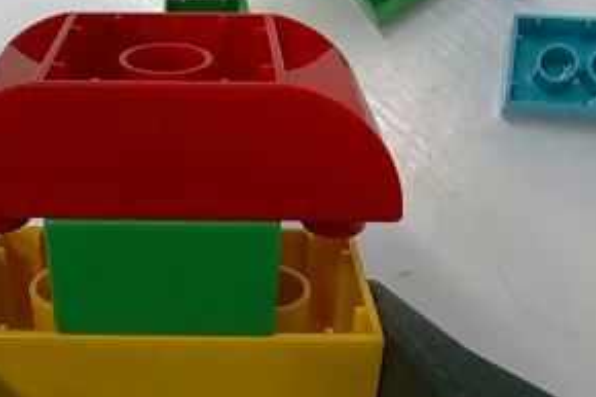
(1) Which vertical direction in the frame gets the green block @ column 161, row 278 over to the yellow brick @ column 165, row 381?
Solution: Down.
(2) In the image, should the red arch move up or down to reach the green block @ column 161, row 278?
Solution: Down.
